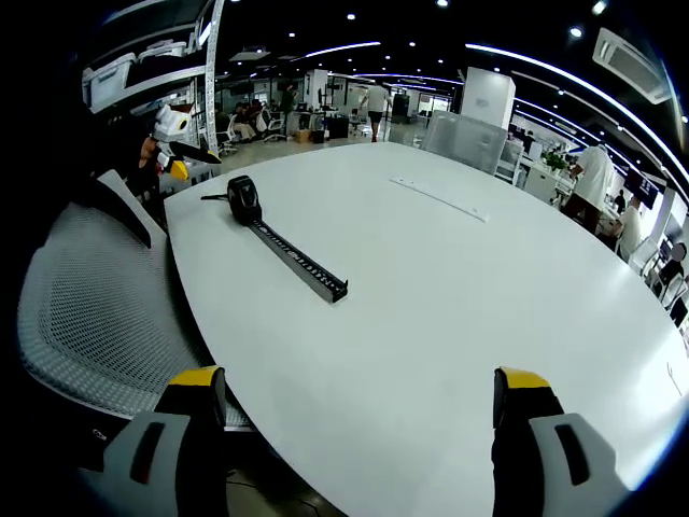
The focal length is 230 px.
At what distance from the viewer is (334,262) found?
1.130 ft

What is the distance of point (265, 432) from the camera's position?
6.13 inches

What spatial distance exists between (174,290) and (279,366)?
0.243 meters

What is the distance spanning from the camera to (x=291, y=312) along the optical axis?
0.267 m

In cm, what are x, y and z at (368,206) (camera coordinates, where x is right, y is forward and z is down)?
(3.5, 49.7, -12.9)

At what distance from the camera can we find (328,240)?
38.5 cm

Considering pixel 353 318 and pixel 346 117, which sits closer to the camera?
pixel 353 318

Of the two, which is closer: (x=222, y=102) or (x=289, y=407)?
(x=289, y=407)

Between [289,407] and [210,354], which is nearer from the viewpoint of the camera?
[289,407]

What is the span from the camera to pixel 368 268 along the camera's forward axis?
338 millimetres

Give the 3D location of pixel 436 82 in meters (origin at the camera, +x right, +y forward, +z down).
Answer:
(2.330, 4.557, -5.085)

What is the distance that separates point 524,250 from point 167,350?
663 mm

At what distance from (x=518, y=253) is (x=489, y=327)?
0.257 metres

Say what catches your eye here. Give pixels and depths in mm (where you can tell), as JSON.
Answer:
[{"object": "mesh chair seat", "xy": [87, 312]}, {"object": "tape measure", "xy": [244, 198], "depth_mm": 376}]

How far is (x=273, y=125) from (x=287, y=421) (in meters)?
5.565

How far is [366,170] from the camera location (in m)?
0.703

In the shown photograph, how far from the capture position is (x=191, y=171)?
2.915 ft

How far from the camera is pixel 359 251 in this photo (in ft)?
1.209
